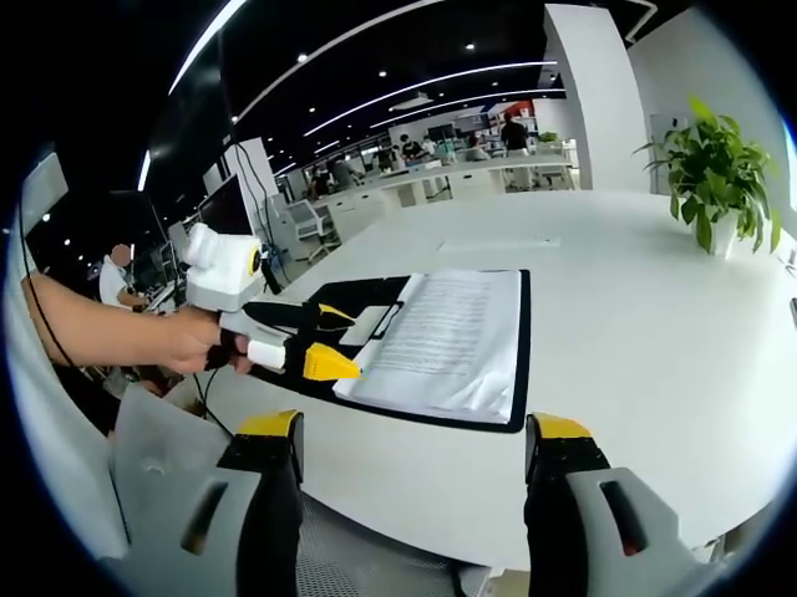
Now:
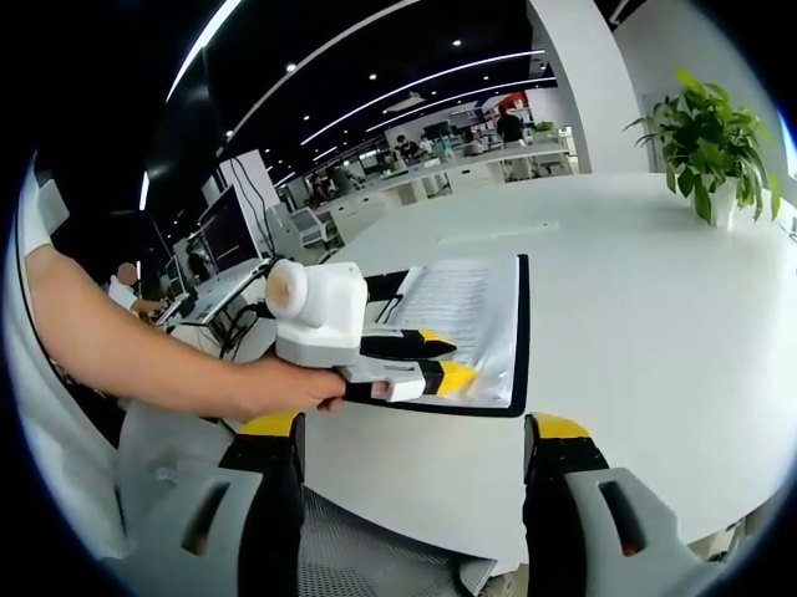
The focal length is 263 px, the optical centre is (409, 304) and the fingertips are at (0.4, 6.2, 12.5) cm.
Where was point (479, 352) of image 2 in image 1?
[479, 364]
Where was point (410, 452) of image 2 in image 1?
[409, 461]
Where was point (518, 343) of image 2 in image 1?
[519, 360]
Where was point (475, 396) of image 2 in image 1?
[474, 409]
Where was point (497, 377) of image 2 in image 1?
[498, 394]
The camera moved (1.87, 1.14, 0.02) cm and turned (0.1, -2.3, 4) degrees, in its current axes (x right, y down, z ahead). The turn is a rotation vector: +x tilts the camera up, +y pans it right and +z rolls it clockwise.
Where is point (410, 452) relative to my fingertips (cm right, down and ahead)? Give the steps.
Match in image 1: (409, 461)
Lens distortion: too large to triangulate
Depth by eye ~ 21.5 cm
Right of the camera ~ 0.1 cm
Down from the camera ~ 13.7 cm
Offset = (right, down, depth) - fingertips = (0.1, 13.7, 21.5) - (0.4, 6.2, 12.5) = (-0.3, 7.5, 9.0) cm
Between the fingers? no
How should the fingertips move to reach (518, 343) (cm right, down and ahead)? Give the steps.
Match in image 1: (519, 360)
Lens distortion: too large to triangulate
Depth by eye ~ 27.4 cm
Right of the camera ~ 12.2 cm
Down from the camera ~ 4.5 cm
Offset = (right, down, depth) - fingertips = (12.2, 4.5, 27.4) - (0.4, 6.2, 12.5) = (11.8, -1.7, 14.9) cm
Between the fingers? no
